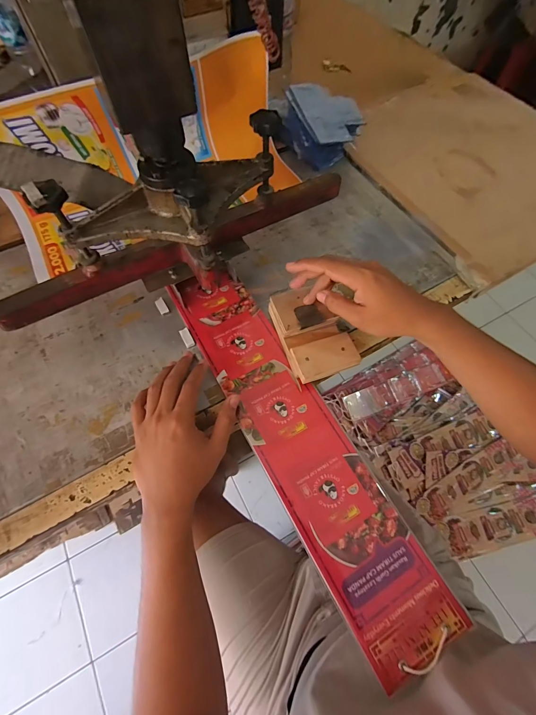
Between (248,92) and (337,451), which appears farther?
(248,92)

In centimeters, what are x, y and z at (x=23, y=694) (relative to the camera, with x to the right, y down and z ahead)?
(-74.8, 103.2, 97.3)

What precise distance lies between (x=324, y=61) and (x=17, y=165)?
2.537 feet

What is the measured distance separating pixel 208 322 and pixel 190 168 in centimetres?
18.9

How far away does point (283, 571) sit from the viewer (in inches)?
20.12

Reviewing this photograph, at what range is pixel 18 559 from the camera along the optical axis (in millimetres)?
1086

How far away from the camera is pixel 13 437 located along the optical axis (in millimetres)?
379

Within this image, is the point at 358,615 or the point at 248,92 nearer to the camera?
the point at 358,615

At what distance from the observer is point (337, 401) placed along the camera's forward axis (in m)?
1.249

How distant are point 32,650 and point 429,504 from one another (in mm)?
1365

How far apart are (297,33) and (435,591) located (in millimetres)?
1208

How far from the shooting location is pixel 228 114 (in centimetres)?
56.0

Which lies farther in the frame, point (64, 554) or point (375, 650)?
point (64, 554)

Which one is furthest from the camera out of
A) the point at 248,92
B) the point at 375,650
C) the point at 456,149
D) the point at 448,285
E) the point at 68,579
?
the point at 68,579

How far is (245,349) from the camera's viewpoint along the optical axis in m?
0.431

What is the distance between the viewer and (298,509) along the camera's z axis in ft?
1.145

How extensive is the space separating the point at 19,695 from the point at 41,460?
1.190 m

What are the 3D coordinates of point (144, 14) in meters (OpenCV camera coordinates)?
(-0.084, -0.234, 0.217)

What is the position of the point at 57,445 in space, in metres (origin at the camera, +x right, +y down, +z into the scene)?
(-0.248, 0.104, 0.374)

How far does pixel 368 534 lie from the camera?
0.342 meters

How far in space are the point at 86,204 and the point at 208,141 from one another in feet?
1.062

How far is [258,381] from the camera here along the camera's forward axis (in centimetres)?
41.3

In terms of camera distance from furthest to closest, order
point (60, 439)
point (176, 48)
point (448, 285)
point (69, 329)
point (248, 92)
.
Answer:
point (248, 92)
point (448, 285)
point (69, 329)
point (60, 439)
point (176, 48)
